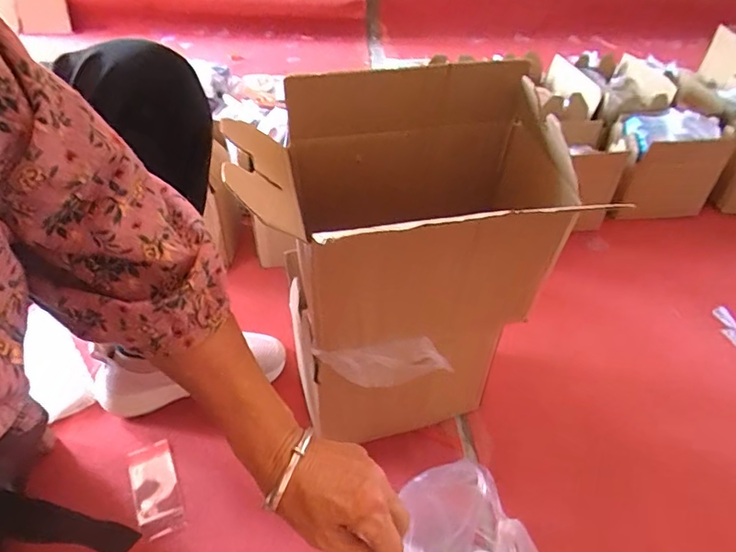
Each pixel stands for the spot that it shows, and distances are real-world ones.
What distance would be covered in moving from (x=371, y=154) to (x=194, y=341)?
0.263m

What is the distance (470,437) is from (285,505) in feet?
1.332

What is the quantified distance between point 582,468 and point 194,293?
573mm

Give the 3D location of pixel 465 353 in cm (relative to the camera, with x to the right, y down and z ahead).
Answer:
(11.3, 8.9, 56.9)

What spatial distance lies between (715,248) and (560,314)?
45.7cm

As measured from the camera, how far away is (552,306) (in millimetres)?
864

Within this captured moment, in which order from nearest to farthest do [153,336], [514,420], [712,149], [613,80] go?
1. [153,336]
2. [514,420]
3. [712,149]
4. [613,80]

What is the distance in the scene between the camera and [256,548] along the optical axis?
0.550 metres

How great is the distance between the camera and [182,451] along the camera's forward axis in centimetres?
62.8

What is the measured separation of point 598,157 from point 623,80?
1.874 feet

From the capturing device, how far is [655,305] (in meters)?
0.893

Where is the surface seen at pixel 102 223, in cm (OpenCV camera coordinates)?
(-14.6, -2.9, 26.9)

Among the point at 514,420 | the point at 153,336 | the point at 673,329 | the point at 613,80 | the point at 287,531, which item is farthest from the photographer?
the point at 613,80

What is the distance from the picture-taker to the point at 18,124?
226mm

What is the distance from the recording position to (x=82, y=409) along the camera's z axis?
0.671 metres

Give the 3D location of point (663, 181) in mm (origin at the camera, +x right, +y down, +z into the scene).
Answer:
(645, -207, 1071)

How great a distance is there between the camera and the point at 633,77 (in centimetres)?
137.6

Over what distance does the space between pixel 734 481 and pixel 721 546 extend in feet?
0.356

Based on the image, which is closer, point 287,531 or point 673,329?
point 287,531

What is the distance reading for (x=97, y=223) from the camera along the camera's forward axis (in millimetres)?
269

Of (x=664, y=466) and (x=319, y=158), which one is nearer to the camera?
(x=319, y=158)

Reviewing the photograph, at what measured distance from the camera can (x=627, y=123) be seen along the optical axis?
3.483ft
